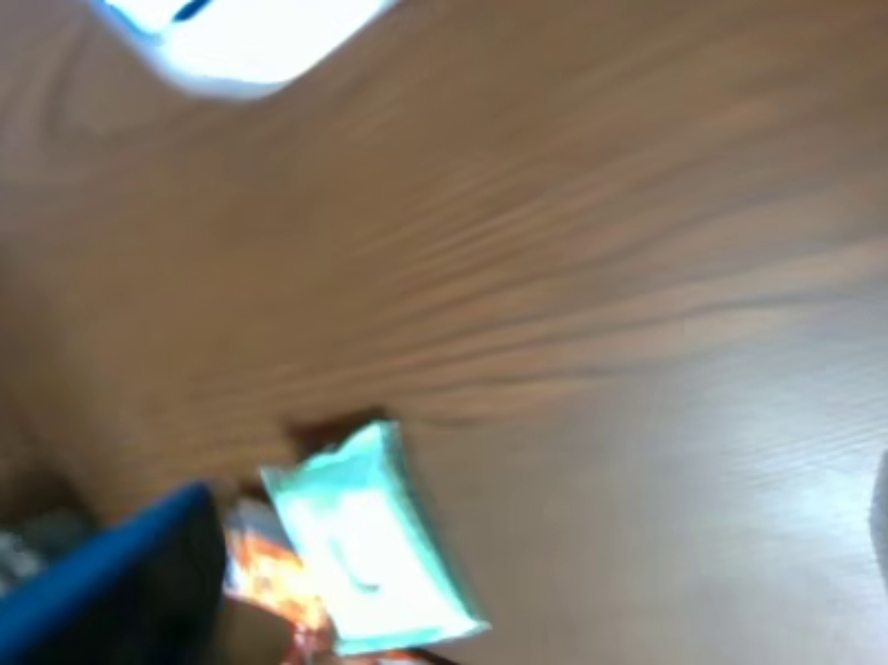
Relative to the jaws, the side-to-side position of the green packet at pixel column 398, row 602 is 3 inches to the left.
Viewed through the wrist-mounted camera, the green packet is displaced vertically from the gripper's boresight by 10 inches down.
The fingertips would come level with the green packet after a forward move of 8 inches.
